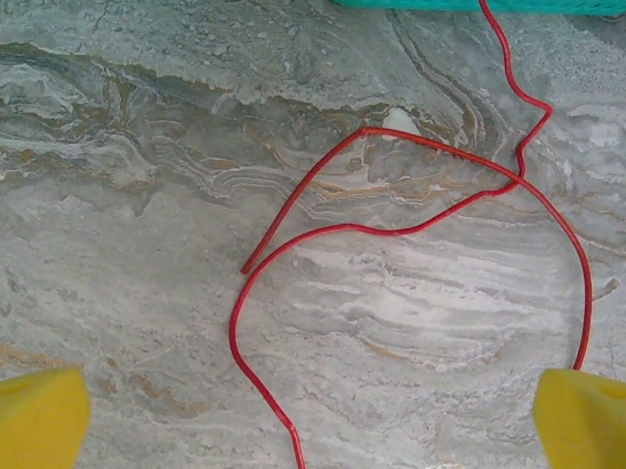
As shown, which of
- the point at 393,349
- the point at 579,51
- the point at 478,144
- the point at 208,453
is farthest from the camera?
the point at 579,51

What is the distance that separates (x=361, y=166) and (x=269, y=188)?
0.048 metres

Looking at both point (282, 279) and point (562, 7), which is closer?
point (282, 279)

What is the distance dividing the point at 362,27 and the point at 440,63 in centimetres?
4.7

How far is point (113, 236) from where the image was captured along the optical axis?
189mm

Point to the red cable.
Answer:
[412,229]

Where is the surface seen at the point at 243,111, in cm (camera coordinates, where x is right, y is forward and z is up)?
(-3.3, 21.0, 5.8)

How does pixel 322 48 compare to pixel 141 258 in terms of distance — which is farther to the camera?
pixel 322 48

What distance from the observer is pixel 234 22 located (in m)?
0.213

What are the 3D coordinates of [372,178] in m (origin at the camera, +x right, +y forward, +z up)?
(0.030, 0.223, 0.028)

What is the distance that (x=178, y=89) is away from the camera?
0.666ft

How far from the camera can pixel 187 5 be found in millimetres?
208

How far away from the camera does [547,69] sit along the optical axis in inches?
10.23

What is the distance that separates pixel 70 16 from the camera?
194mm

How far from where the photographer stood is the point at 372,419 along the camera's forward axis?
210 mm

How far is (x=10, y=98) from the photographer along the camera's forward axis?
0.184 meters

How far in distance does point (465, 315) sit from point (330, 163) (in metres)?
0.102

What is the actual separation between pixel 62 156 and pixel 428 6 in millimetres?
193
